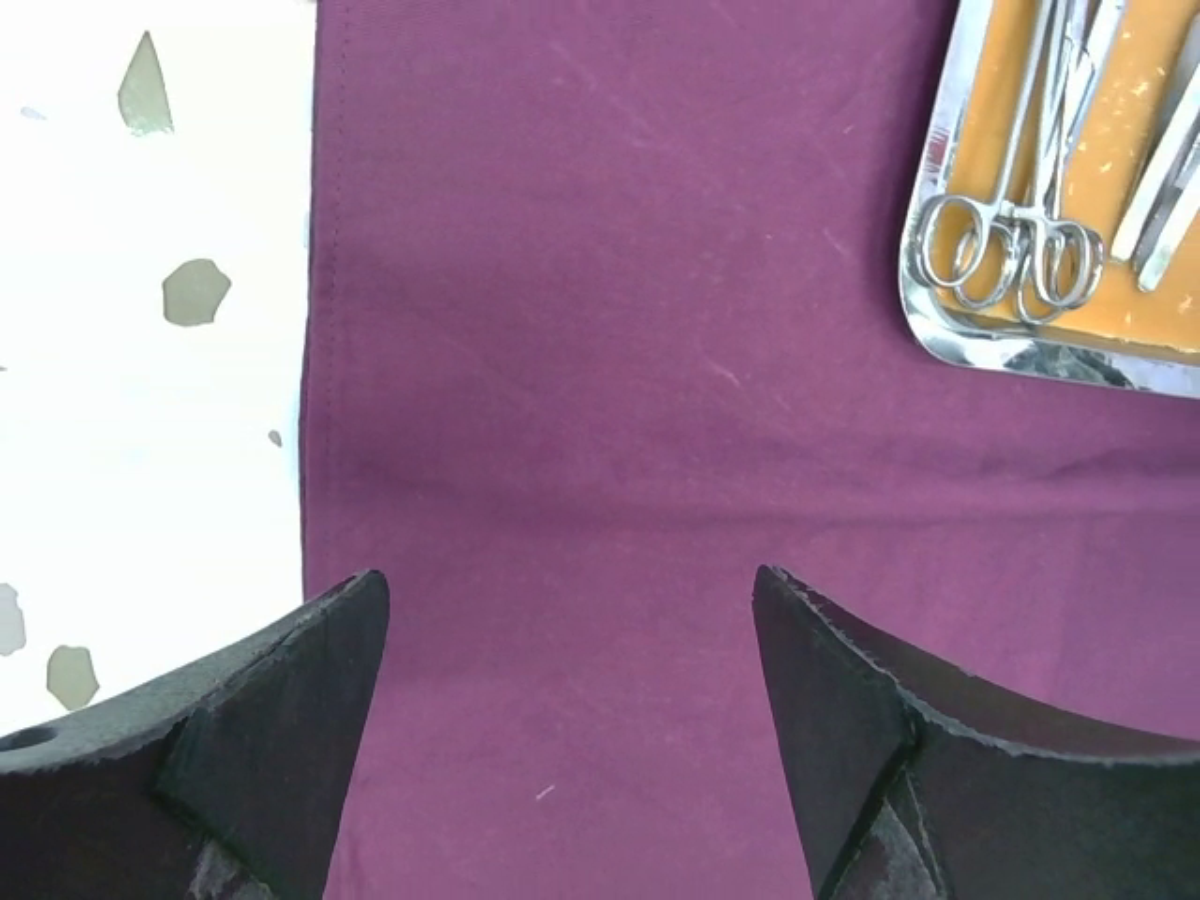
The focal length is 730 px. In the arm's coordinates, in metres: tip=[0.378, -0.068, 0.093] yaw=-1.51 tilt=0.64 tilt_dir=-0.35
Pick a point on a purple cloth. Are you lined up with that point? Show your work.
Purple cloth: pixel (619, 374)
Going straight down, the gripper lands at: (508, 474)
Offset right in the image ≈ 0.034 m
Offset up in the image ≈ 0.029 m
Image right, in the arm's axes = (cos(yaw), sin(yaw)) = (cos(-1.51), sin(-1.51)) = (0.061, -0.998)
Image up, in the arm's axes = (-sin(yaw), cos(yaw)) = (0.998, 0.061)
Move = offset right · image right + offset up · image up = 0.034 · (0.061, -0.998) + 0.029 · (0.998, 0.061) = (0.031, -0.032) m
Target = tip + move = (0.378, -0.068) + (0.031, -0.032) = (0.409, -0.100) m
Length of the move = √(0.031² + (-0.032)²) = 0.045 m
Lined up (within 0.02 m)? 0.045 ≥ 0.02, so no
